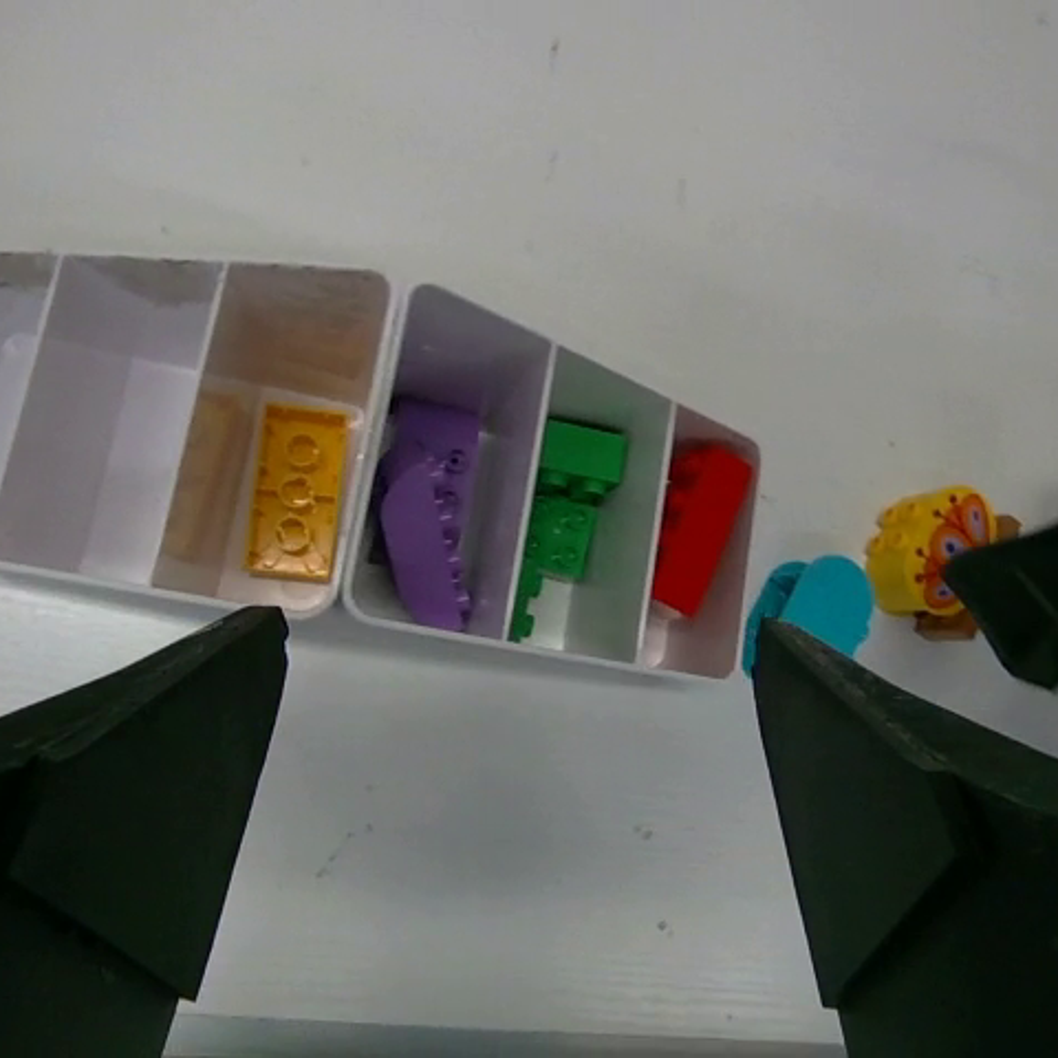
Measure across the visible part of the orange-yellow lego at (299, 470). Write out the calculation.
Physical size ≈ 6.5 cm
Edges: (286, 578), (307, 407)
Size in pixels = √((307 − 286)² + (578 − 407)²) = 172 px
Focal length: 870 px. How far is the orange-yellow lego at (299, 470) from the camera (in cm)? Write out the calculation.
Depth = focal length × physical size ÷ size in pixels = 870 × 6.5 ÷ 172 = 32.9 cm
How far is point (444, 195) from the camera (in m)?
0.381
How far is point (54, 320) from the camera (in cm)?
25.1
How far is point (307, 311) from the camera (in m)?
0.264
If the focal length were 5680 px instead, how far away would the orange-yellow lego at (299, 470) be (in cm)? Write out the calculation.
Depth = focal length × physical size ÷ size in pixels = 5680 × 6.5 ÷ 172 = 214.7 cm
